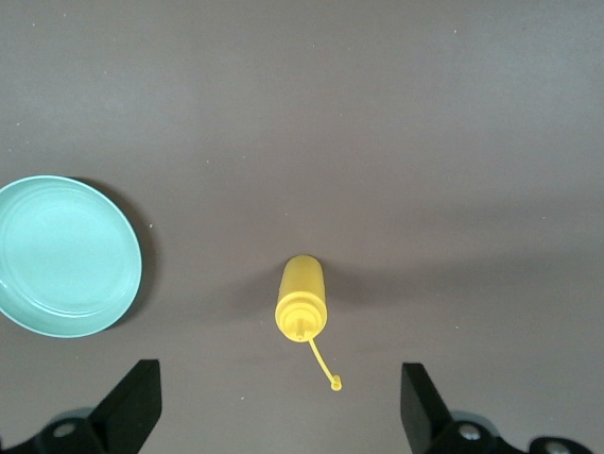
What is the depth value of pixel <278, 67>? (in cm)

around 46.0 cm

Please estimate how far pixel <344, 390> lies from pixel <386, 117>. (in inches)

around 13.9 in

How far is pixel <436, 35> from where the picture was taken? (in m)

around 0.449 m

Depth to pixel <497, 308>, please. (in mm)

around 514 mm

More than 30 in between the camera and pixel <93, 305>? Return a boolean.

false

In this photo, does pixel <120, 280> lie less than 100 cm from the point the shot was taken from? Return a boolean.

true

